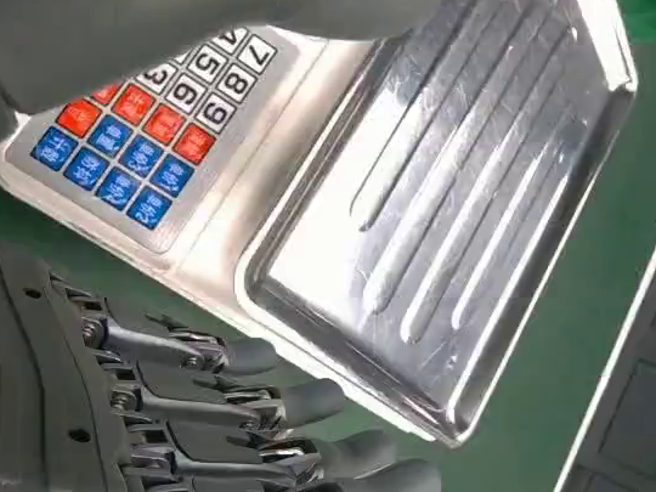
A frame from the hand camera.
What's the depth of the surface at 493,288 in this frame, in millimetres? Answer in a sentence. The distance from the camera to the surface at 493,288 is 351 mm.
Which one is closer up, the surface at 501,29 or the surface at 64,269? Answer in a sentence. Between the surface at 64,269 and the surface at 501,29, the nearer to the camera turns out to be the surface at 64,269.
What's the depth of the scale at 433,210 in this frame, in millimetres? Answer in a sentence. The depth at the scale at 433,210 is 299 mm.
